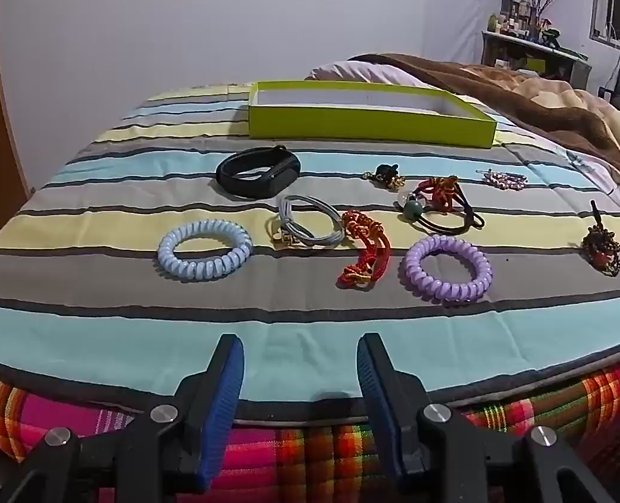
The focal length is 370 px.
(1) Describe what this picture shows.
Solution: A two-fingered gripper faces a cloth-covered surface with several bracelets and hair ties, a black wristband and an open lime-green box on it.
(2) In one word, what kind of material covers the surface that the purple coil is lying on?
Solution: Fabric
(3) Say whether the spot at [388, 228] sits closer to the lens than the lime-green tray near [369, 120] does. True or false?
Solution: true
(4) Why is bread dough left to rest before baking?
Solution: So the yeast can make it rise
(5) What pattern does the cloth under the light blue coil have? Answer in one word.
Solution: Stripes
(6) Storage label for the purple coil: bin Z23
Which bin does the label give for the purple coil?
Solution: The purple coil goes in bin Z23.
